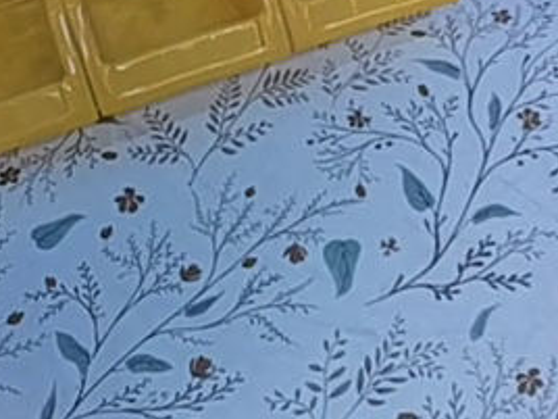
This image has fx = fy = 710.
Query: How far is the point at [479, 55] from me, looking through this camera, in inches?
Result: ~17.4in
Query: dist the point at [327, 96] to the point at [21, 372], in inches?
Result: ~9.4in
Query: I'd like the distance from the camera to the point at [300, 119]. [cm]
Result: ~42.3cm
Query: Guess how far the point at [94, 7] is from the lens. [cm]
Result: ~48.4cm
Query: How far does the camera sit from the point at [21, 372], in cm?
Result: ~34.2cm
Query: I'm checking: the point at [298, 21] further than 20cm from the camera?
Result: yes
